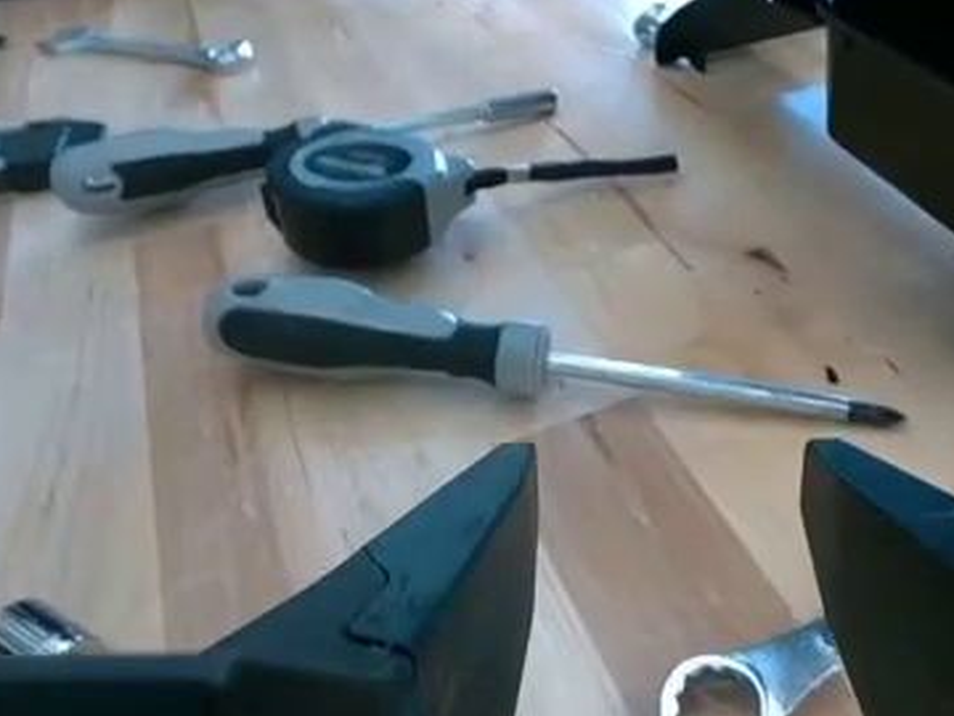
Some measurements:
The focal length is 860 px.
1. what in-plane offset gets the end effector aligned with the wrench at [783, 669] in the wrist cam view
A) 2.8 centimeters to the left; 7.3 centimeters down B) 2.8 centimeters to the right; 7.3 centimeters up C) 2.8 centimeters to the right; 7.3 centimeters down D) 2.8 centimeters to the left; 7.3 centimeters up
C
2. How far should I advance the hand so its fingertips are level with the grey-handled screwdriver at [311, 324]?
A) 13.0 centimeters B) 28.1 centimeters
A
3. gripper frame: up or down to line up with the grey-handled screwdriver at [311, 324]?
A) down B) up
A
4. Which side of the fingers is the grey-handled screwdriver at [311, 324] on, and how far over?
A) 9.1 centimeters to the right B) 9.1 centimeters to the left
B
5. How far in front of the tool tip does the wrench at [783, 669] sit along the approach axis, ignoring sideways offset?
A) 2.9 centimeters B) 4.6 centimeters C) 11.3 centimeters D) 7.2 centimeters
B
